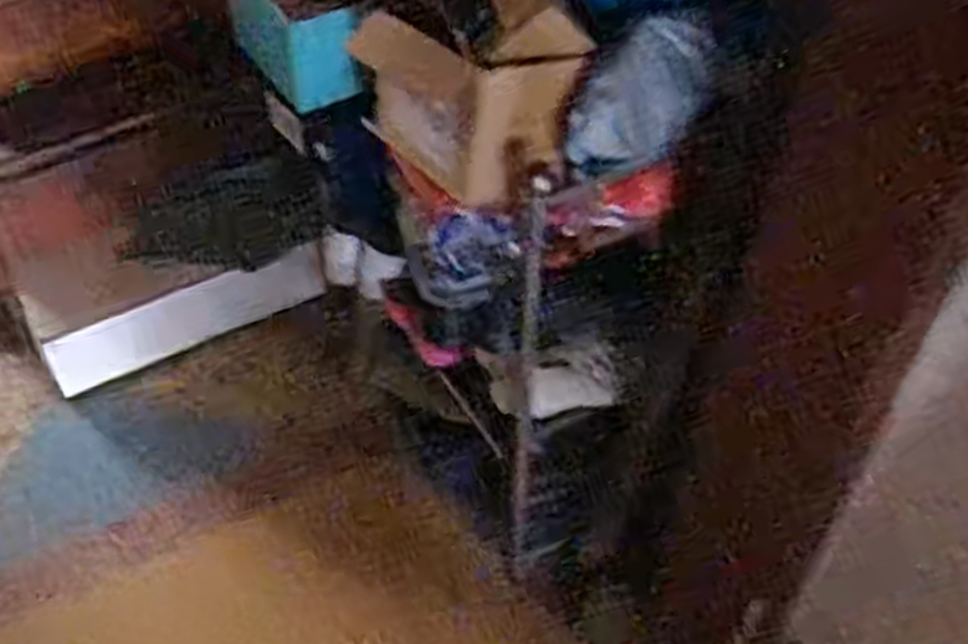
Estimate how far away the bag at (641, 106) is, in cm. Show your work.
Opposite edges: (694, 13), (583, 179)
Physical size ~ 18.8 cm
Size in the image = sqrt((694 - 583)**2 + (179 - 13)**2) = 200 px
Focal length ~ 1050 px
Depth = focal length * physical size / size in the image = 1050 * 18.8 / 200 = 98.7 cm
